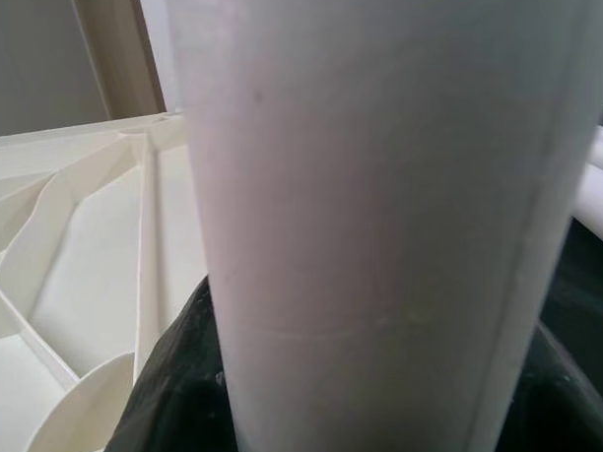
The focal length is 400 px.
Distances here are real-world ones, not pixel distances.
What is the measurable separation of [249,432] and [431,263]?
3.9 cm

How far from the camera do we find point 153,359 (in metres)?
0.065

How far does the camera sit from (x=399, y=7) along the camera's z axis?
1.52 inches

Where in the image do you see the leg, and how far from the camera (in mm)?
(380, 183), 46 mm

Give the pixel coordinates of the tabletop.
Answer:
(86,213)

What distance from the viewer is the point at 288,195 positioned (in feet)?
0.160

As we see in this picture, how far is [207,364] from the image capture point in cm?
6.1

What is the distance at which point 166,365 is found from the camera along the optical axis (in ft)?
0.200

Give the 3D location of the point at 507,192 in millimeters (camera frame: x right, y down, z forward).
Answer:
(25, -4, 47)

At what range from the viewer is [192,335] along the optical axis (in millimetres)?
64

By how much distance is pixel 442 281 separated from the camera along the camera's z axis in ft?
0.168

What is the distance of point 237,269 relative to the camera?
0.189 feet

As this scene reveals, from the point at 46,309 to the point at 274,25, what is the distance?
24.0 centimetres

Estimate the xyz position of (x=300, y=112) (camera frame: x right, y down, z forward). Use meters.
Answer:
(0.000, -0.013, 0.044)
